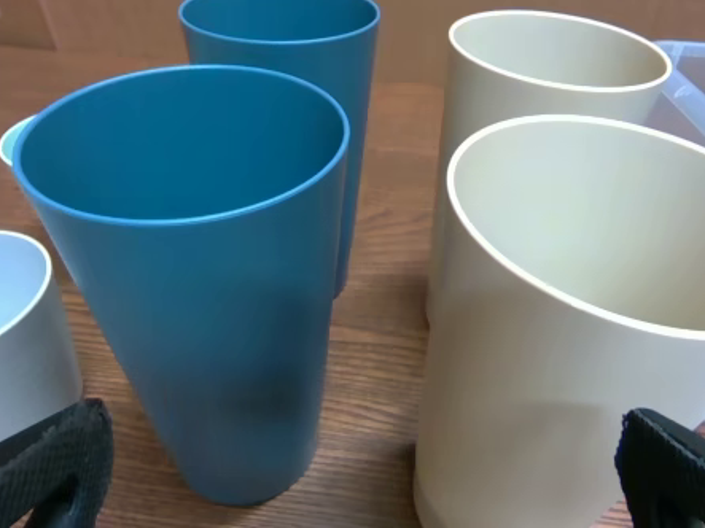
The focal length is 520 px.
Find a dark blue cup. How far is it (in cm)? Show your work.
Position in the image: (182, 161)
Edge pixels: (140, 73), (320, 401)
Span in the image = √((320 − 140)² + (401 − 73)²) = 374 px
Physical span ≈ 13.5 cm
Distance from the camera = focal length × physical span ÷ span in the image = 520 × 13.5 ÷ 374 = 18.8 cm
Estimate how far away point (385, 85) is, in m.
0.582
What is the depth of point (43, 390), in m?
0.215
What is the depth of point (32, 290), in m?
0.241
